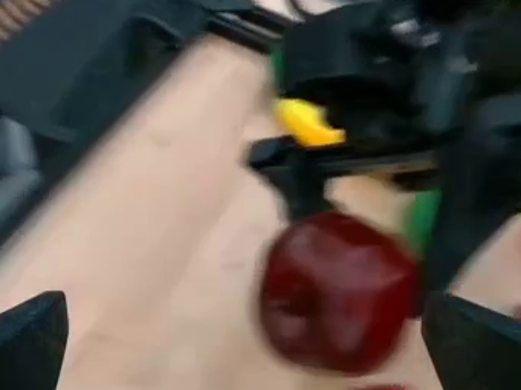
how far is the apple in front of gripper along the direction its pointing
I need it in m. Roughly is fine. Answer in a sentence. The forward offset of the apple from the gripper's fingertips along the gripper's axis is 0.09 meters.
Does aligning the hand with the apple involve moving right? Yes.
